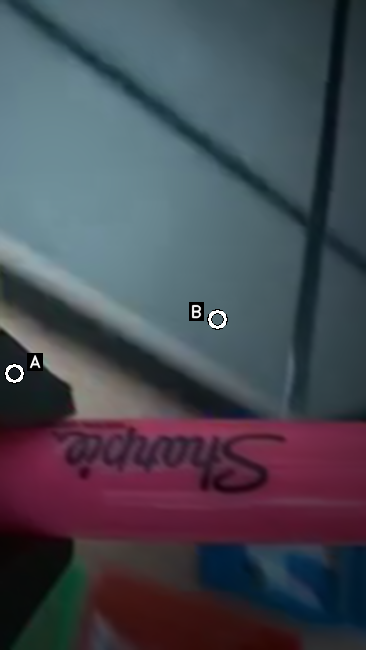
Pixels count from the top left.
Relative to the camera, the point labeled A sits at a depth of 0.08 m.
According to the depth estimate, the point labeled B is 1.91 m from the camera.
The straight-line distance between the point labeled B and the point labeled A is 1.83 m.
